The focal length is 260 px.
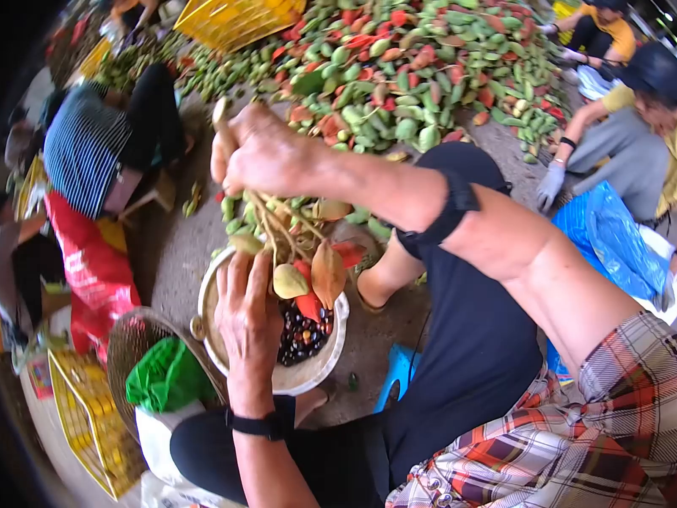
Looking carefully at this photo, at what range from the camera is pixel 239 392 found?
0.246 meters

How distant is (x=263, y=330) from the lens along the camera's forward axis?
0.830 feet

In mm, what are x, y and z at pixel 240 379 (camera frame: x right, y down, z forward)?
(-114, 137, 252)

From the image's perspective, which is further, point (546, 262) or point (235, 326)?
point (235, 326)

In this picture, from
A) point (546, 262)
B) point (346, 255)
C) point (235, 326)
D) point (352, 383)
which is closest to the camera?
point (546, 262)

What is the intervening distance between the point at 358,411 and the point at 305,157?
28.69 inches

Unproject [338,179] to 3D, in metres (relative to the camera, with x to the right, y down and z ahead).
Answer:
(-0.001, -0.053, 0.180)

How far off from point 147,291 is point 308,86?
0.908m

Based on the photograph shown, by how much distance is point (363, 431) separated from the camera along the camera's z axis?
0.318 meters

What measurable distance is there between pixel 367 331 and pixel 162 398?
59.2 centimetres

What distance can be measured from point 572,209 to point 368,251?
2.131ft

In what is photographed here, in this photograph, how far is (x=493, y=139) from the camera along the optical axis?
76.4 cm

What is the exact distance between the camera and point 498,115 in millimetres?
763

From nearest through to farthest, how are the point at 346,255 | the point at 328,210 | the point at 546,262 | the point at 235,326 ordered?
the point at 546,262 < the point at 235,326 < the point at 328,210 < the point at 346,255

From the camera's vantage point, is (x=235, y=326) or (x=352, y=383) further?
(x=352, y=383)

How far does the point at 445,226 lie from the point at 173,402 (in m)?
0.790

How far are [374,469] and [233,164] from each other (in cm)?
39.5

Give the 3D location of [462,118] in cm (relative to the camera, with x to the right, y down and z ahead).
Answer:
(43.4, -50.3, 78.1)

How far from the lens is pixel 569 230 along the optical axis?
1.760 ft

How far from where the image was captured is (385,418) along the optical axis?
313 mm

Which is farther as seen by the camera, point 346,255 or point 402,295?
point 402,295

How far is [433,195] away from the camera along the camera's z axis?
0.608 feet

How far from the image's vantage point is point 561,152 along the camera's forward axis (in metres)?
0.605
